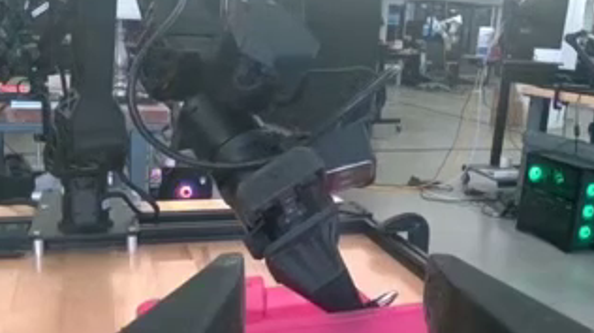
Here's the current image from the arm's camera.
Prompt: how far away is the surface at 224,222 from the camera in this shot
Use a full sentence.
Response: From the viewpoint of this photo, the surface at 224,222 is 790 millimetres away.

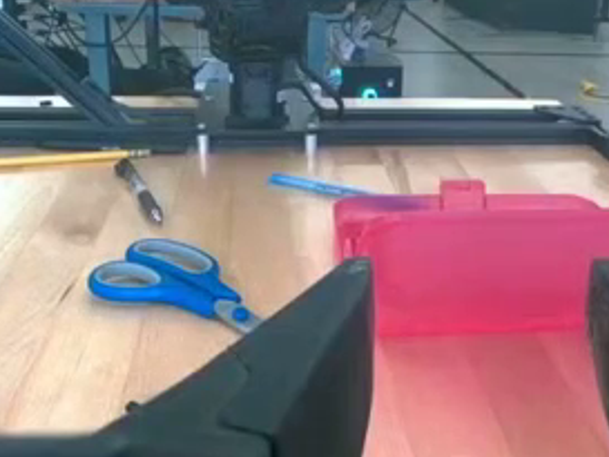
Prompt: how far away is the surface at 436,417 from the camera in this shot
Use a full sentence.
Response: From the viewpoint of this photo, the surface at 436,417 is 358 millimetres away.

